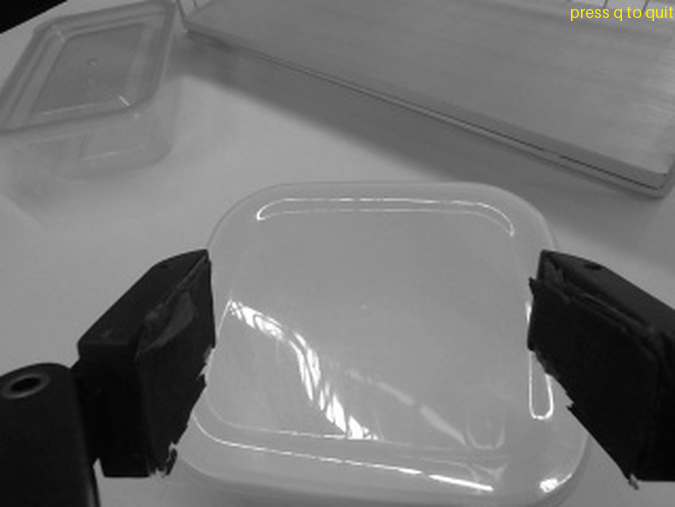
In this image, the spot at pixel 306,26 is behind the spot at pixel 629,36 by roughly 6.4 cm.
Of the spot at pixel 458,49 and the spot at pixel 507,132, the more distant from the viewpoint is the spot at pixel 458,49.
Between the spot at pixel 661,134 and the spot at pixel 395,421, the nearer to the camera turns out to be the spot at pixel 395,421.
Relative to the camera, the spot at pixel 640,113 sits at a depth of 26.1 cm.
